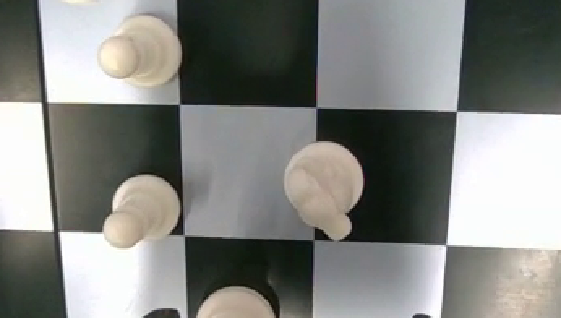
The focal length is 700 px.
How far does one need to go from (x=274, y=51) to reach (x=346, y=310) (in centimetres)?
6.4

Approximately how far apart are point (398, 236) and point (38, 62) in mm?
93

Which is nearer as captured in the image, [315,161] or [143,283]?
[315,161]

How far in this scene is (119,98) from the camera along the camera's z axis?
166 millimetres

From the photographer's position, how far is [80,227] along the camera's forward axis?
17.3 centimetres

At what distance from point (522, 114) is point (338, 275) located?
0.06 metres

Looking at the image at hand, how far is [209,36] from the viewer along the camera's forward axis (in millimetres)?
161

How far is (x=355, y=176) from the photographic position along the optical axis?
0.16 meters

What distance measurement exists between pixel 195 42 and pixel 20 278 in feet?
0.24

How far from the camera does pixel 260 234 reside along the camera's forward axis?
169 millimetres

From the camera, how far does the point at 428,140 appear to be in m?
0.16

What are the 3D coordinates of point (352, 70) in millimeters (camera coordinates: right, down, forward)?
(16, -19, 159)

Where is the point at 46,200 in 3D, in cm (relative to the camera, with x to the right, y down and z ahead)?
(-5.7, 1.0, 17.2)

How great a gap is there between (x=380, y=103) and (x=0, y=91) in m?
0.09

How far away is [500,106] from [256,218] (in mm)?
61

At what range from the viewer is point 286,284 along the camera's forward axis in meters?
0.17

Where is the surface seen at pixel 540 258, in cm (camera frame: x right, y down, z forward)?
(6.2, 2.4, 16.3)

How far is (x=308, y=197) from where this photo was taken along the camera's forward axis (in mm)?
146

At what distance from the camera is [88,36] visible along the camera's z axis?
0.16 metres
